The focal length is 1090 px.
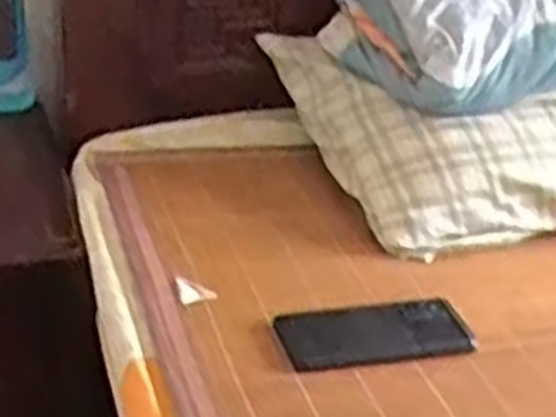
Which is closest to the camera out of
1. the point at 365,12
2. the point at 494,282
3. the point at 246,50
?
the point at 494,282

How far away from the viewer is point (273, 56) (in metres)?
1.257

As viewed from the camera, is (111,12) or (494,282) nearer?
(494,282)

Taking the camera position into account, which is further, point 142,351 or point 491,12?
point 491,12

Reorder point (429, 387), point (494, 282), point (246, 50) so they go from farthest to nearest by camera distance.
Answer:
point (246, 50) → point (494, 282) → point (429, 387)

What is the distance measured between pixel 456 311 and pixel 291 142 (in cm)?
35.6

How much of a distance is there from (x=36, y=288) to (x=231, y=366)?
0.261 m

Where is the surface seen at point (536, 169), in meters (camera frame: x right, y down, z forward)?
(0.255, -0.039, 1.079)

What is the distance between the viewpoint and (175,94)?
1.270 metres

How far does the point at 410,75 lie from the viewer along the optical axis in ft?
3.576

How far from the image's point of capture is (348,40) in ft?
3.859

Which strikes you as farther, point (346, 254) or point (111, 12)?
point (111, 12)

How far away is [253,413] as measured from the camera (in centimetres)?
82.6

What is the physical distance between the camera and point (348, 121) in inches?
44.82

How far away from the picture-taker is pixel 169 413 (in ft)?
2.650

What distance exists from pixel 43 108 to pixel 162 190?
288mm

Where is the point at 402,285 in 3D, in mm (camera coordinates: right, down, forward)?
(113, 70, 994)

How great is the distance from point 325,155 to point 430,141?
127mm

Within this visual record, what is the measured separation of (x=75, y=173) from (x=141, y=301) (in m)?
0.239

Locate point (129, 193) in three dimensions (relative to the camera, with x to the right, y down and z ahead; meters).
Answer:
(-0.148, -0.015, 1.078)

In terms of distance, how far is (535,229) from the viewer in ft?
3.542

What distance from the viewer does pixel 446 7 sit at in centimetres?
108.5

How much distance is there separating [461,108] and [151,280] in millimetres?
366
